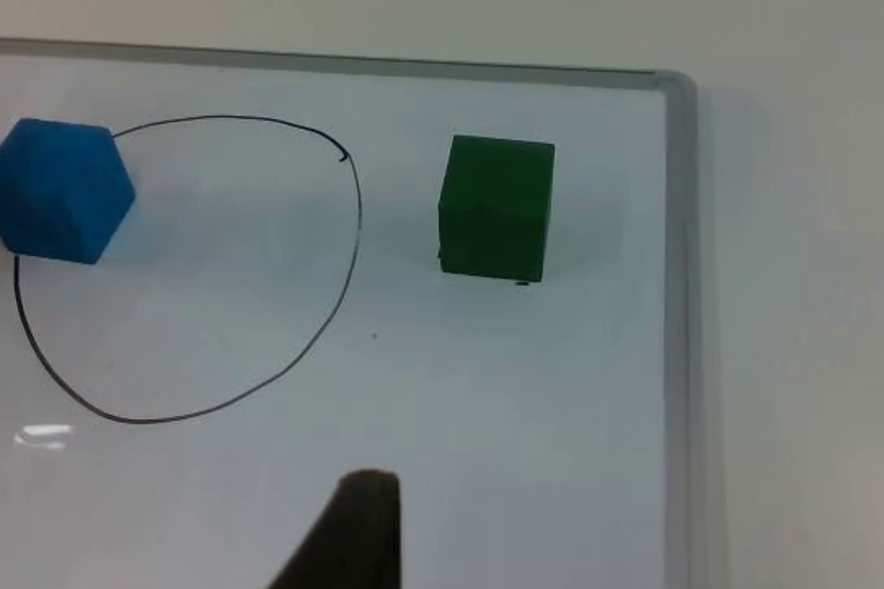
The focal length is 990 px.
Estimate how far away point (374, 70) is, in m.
0.596
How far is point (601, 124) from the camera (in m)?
0.554
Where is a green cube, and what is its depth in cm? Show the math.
Position in the image: (498, 206)
Opposite edges: (487, 278), (500, 138)
Apparent size = √((500 - 487)² + (278 - 138)²) = 141 px
Physical size ≈ 6.7 cm
Depth = focal length · physical size / apparent size = 990 · 6.7 / 141 = 47.0 cm
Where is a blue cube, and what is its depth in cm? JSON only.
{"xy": [56, 191], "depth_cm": 46.2}
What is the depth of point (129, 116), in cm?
57.9
